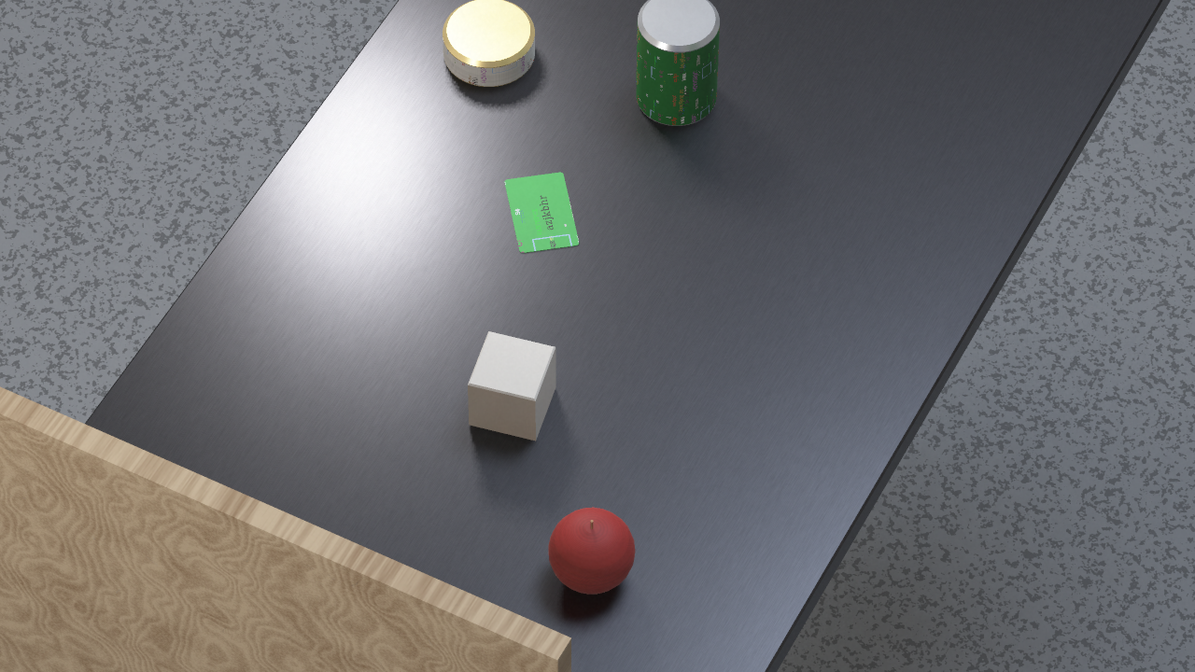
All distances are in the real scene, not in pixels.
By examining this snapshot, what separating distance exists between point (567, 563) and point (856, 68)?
0.646 meters

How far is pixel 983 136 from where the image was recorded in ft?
12.369

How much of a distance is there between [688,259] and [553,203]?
136 millimetres

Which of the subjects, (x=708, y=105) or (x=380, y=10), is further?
(x=380, y=10)

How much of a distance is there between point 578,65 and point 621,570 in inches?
23.36

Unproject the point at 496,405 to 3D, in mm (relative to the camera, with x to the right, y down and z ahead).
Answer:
(-87, 59, 3533)

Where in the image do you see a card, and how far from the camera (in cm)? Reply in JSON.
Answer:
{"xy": [541, 213], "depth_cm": 371.2}

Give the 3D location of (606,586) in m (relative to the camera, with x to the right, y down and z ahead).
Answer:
(0.007, 0.208, 3.432)

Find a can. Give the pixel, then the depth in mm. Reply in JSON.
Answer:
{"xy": [677, 60], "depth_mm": 3698}

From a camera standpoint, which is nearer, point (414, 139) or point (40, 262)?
point (414, 139)

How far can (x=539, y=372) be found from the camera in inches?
138.92

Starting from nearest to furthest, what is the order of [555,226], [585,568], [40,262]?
[585,568] → [555,226] → [40,262]

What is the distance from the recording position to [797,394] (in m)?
3.591

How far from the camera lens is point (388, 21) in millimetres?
3852

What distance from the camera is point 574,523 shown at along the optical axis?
3429 millimetres

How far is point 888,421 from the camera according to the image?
3.574m

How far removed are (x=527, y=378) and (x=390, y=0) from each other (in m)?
1.663

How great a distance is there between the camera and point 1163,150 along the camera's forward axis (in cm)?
497.2

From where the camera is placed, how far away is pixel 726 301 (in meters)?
3.653
